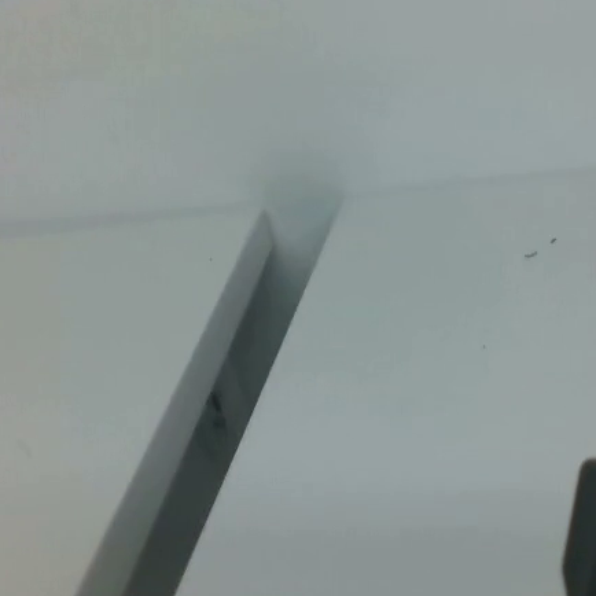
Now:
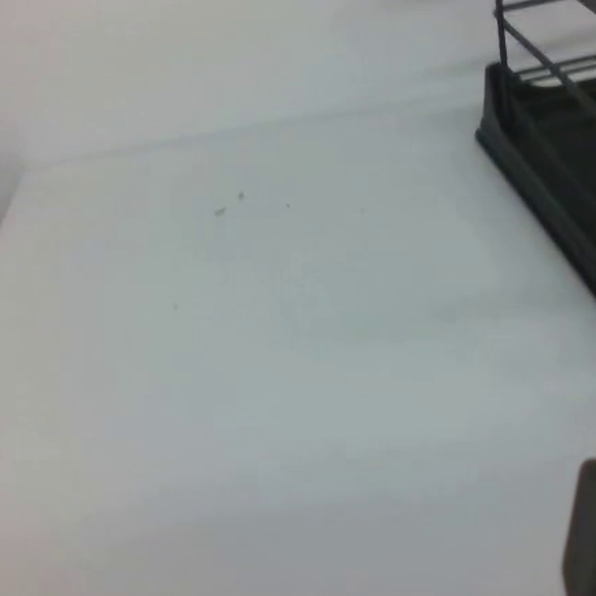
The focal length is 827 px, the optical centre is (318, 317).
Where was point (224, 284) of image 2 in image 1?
[532, 328]
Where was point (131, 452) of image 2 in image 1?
[436, 482]
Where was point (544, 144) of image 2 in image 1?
out of view
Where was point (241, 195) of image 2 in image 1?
[551, 238]
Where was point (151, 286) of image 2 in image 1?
[458, 321]
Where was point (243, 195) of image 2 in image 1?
[554, 238]
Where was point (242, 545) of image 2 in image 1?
out of view
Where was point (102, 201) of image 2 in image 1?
[411, 233]
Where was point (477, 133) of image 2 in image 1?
out of view
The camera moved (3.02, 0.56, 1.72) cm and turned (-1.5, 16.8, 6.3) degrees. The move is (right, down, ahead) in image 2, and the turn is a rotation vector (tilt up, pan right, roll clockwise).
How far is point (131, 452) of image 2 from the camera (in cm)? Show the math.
In image 1: (436, 482)
Lens distortion: small
Without the rotation = (436, 482) rotated by (1.5, -16.8, -6.3) degrees = (208, 459)
Disparity in x = 208 - 131 = 77 px
Pixels from centre = 208 - 318 = -110 px
Depth = (focal length × move right - pixels from centre × move ahead) / disparity = (827 × 3.02 - (-110) × 1.72) / 77 = (2497.54 - (-189.2)) / 77 = 2686.74 / 77 = 34.9 cm
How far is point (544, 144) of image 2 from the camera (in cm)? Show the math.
In image 1: out of view, so can't triangulate
Estimated depth ≈ 45.7 cm
